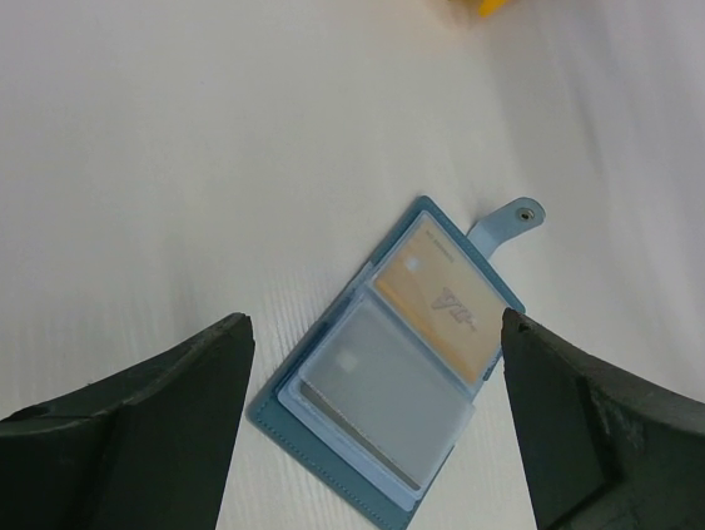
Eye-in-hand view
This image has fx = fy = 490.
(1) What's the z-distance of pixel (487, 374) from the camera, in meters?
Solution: About 0.290 m
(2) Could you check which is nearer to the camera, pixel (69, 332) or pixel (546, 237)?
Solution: Pixel (69, 332)
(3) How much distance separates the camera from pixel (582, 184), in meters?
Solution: About 0.369 m
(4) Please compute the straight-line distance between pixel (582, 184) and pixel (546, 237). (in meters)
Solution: About 0.066 m
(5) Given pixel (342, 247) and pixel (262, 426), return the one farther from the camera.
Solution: Pixel (342, 247)
